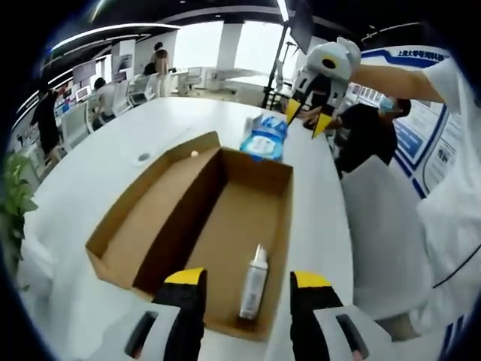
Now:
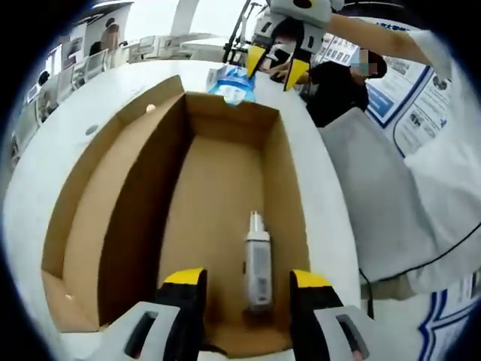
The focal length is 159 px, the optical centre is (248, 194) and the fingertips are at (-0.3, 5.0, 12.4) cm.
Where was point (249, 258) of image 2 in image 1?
[248, 278]
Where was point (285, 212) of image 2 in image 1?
[279, 248]
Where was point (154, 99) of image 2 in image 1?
[197, 147]
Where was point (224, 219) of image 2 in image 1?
[238, 247]
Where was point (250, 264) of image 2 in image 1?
[248, 283]
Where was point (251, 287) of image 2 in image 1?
[244, 299]
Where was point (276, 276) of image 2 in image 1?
[264, 296]
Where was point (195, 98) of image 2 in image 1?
[229, 153]
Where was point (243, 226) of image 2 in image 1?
[251, 254]
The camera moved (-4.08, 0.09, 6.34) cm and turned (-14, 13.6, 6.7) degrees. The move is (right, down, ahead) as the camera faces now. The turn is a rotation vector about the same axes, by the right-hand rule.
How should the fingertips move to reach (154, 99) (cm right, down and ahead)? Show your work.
Match in image 1: (197, 147)
Lens distortion: too large to triangulate
Estimated depth: about 19.4 cm
Right of the camera: about -15.6 cm
Down from the camera: about -15.8 cm
From the fingertips = (right, down, depth) - fingertips = (-15.6, -15.8, 19.4) - (-0.3, 5.0, 12.4) = (-15.3, -20.8, 7.0) cm
Is that point where the fingertips would close? no
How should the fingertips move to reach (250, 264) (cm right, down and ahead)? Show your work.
Match in image 1: (248, 283)
Lens distortion: large, but it has little effect on this depth
With the camera's turn undone = (248, 283) rotated by (14, -13.6, -6.7) degrees = (219, 240)
Parallax in x = 219 - 250 = -31 px
Pixels from centre = 219 - 248 = -29 px
Depth = (focal length * move right - pixels from centre * move ahead) / parallax = (159 * (-4.08) - (-29) * 6.34) / (-31) = (-648.72 - (-183.86)) / (-31) = -464.86 / (-31) = 15.0 cm
Right of the camera: about 0.2 cm
Down from the camera: about 7.0 cm
From the fingertips = (right, down, depth) - fingertips = (0.2, 7.0, 15.0) - (-0.3, 5.0, 12.4) = (0.5, 2.0, 2.6) cm
Is that point where the fingertips would close? no
